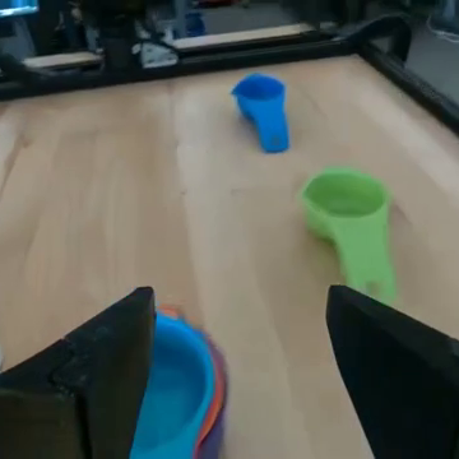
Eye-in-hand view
sideways move needed to align with the blue cup near [258, 93]? Give it in centimetres. No need to be exact.
Right: 6 cm

66 cm forward along the gripper axis — would that still leave it short of the blue cup near [258, 93]? (Y/N)
N

